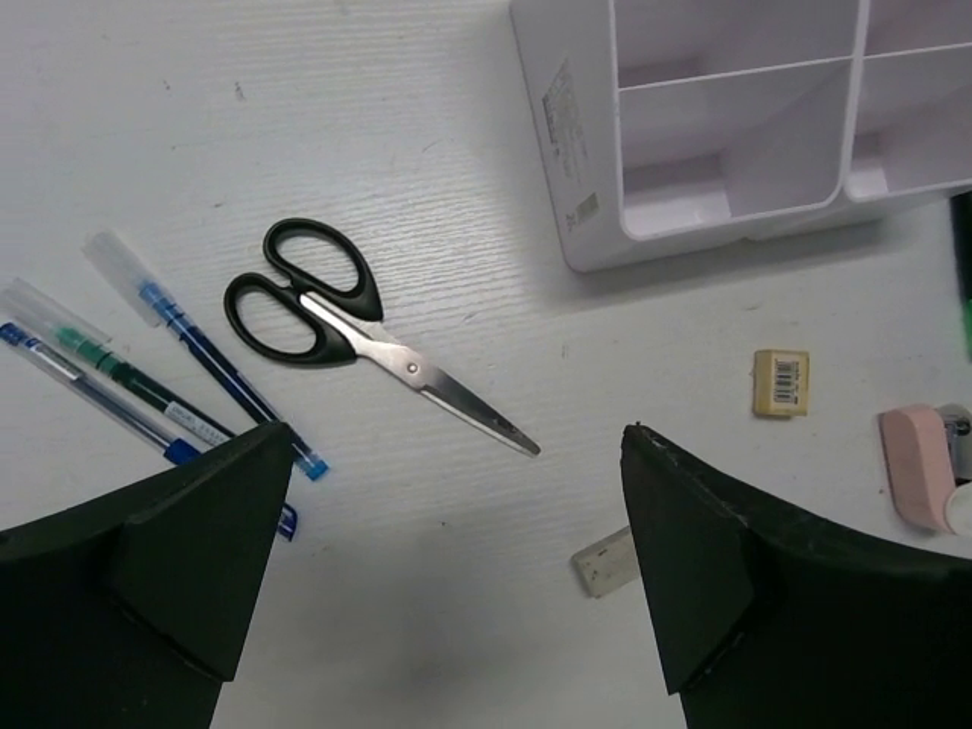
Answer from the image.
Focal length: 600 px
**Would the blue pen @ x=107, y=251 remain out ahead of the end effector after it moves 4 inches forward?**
Yep

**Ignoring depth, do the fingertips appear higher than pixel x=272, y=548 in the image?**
Yep

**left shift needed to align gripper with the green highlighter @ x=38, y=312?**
Yep

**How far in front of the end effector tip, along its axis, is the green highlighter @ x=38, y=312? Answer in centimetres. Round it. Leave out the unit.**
10

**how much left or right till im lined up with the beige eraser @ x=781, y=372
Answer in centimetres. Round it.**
right: 16

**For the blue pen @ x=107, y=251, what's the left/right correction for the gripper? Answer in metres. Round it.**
left: 0.16

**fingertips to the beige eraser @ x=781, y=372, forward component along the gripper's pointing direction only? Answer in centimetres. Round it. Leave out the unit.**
10

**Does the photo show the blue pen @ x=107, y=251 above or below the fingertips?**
Above

